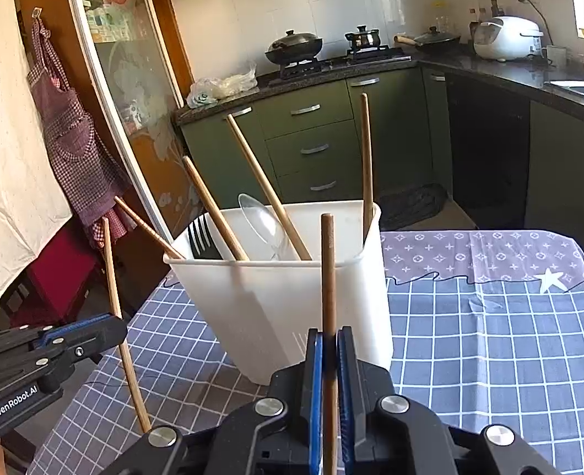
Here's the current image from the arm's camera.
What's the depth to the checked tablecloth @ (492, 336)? 26.4 centimeters.
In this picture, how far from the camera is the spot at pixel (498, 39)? 106.2 centimeters.
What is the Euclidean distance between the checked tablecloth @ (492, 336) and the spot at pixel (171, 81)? 193.1 centimeters.
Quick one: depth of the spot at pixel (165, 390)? 32.5 centimeters.
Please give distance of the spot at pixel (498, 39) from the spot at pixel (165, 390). 160.4 centimeters.
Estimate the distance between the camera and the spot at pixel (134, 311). 159.4 centimeters.
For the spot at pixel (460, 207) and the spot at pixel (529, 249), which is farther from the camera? The spot at pixel (460, 207).
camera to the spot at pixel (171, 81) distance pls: 168.5 centimeters.
